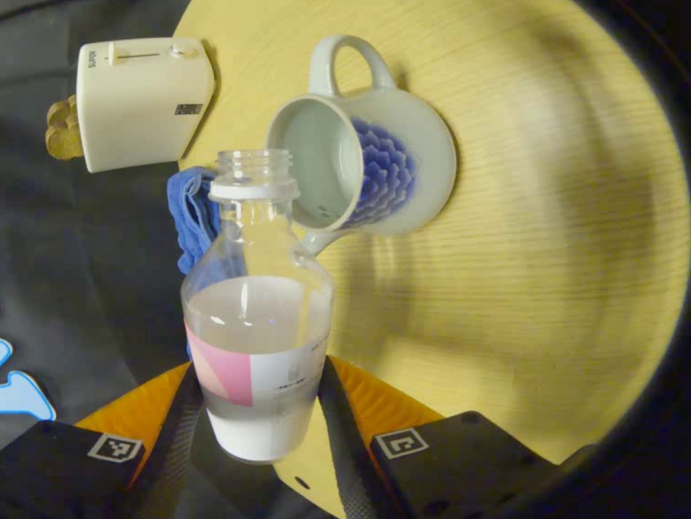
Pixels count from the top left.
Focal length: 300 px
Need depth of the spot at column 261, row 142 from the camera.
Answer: Maybe 0.271 m.
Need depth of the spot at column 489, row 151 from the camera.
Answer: Maybe 0.139 m.
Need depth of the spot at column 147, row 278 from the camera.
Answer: Maybe 0.392 m.
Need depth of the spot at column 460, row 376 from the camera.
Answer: Maybe 0.190 m.
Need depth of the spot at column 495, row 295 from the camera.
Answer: Maybe 0.162 m.
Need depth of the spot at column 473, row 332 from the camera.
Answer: Maybe 0.178 m.
